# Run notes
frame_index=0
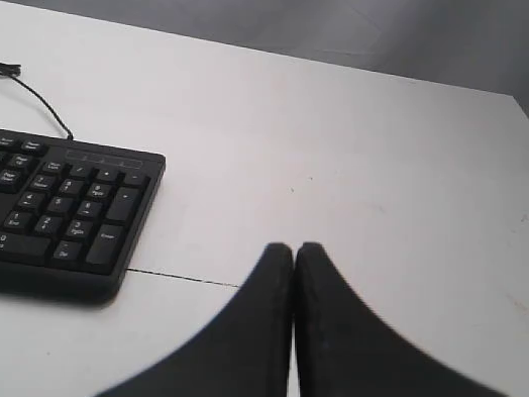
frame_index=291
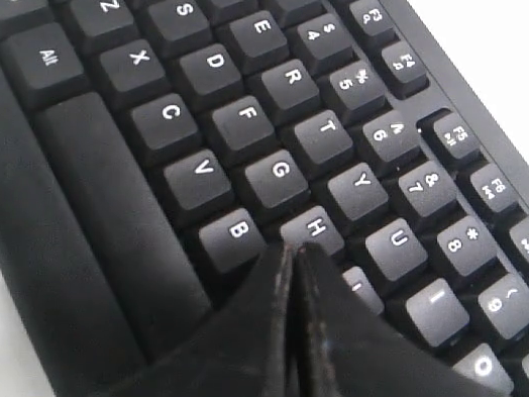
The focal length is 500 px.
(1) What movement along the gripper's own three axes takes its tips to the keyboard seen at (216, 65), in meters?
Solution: 0.021 to the left / 0.050 up / 0.046 forward
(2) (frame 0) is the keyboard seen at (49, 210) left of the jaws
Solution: yes
